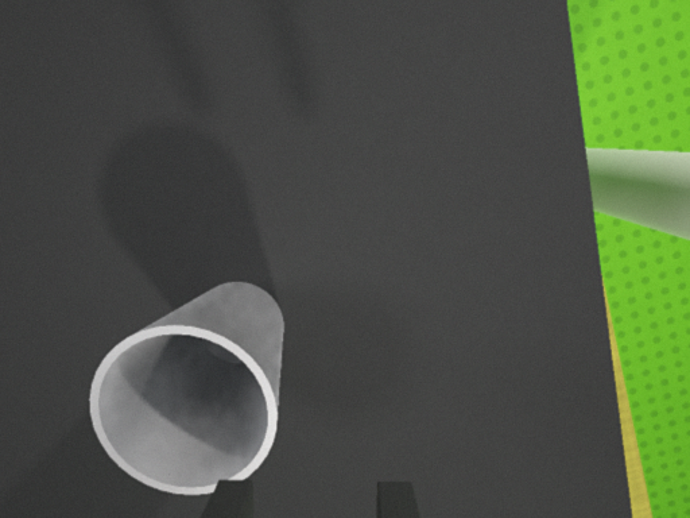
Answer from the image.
1. Say the depth of pixel (x=169, y=468).
Looks like 7.5 inches.
2. Need depth of the cup located at (x=194, y=391) from the camera.
About 9.1 inches from the camera.
3. Need depth of pixel (x=223, y=331) from the camera.
It's about 6.9 inches away.
4. What distance is pixel (x=568, y=103) from the camera at?
9.1 inches, roughly.
5. What's the distance from my viewpoint to pixel (x=403, y=157)?
Roughly 9.4 inches.
6. Along the viewing direction, how far away is pixel (x=677, y=96)?
Close to 43.4 inches.
7. How far away from the viewer does pixel (x=415, y=435) sit?
10.8 inches from the camera.
